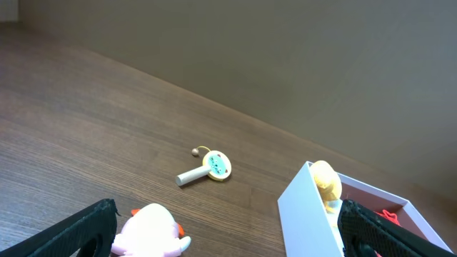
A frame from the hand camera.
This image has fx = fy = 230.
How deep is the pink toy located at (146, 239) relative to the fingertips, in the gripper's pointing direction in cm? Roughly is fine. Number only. 7
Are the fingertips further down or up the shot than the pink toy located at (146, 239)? up
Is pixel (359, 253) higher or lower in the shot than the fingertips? lower
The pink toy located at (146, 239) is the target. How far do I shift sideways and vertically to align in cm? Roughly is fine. 7 left, 11 down
